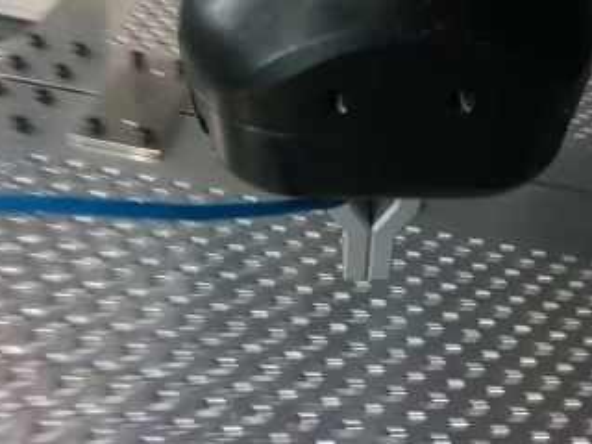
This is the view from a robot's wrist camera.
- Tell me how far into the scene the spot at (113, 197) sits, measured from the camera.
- approx. 31.8 centimeters
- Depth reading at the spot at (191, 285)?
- approx. 28.3 centimeters
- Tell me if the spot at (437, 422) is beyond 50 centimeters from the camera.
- no
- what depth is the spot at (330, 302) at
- approx. 28.8 centimeters
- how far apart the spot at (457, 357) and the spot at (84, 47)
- approx. 33.0 centimeters
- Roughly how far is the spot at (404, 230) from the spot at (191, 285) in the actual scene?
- approx. 13.1 centimeters
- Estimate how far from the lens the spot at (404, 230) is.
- approx. 33.5 centimeters
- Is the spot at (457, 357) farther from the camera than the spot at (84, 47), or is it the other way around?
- the spot at (84, 47)
